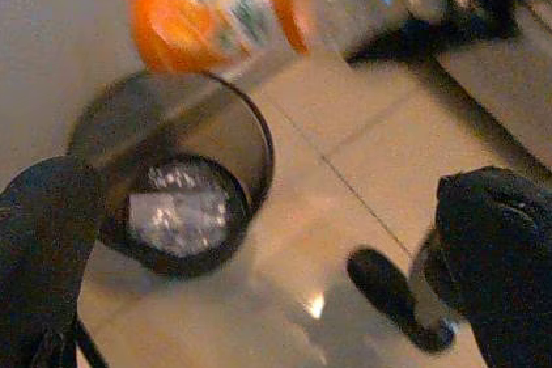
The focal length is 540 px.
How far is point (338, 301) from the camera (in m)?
0.854
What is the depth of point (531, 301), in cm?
7.5
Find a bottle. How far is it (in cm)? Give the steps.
Pixel: (198, 20)
Opposite edges: (132, 30), (311, 3)
Apparent size = sqrt((311 - 132)^2 + (30 - 3)^2) = 181 px
Actual size ≈ 9.9 cm
Depth = focal length * actual size / apparent size = 540 * 9.9 / 181 = 29.5 cm
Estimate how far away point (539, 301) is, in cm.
7.3
